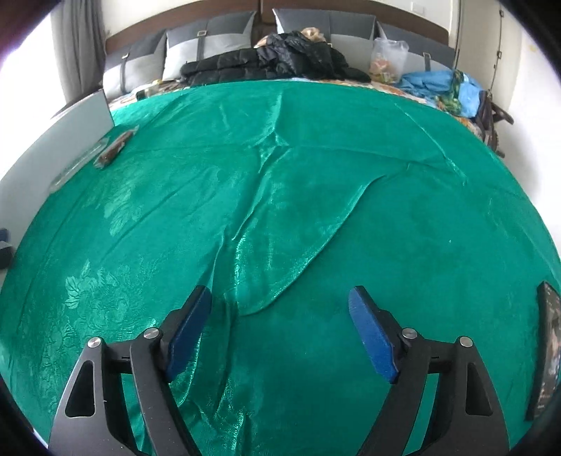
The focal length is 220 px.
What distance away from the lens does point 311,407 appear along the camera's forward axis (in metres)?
0.08

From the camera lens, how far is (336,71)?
731 millimetres

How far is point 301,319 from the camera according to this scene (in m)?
0.11

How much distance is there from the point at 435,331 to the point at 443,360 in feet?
0.20

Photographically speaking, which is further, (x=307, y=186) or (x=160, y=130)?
(x=160, y=130)

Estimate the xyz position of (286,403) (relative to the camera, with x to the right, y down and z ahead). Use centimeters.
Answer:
(0.4, 8.5, 8.2)

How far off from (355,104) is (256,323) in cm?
38.3

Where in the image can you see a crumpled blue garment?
[438, 84]

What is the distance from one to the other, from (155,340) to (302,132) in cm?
24.9

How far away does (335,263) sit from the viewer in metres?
0.13

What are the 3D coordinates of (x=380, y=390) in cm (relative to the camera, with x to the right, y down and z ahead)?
(5.5, 8.4, 8.2)

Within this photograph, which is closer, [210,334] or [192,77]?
[210,334]

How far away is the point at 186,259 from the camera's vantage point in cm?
13.4

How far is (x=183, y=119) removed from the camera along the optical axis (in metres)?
0.29

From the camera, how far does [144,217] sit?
15.9cm

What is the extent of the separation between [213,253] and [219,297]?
1.25 inches

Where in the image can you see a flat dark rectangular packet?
(545, 351)

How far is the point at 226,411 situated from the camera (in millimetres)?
78
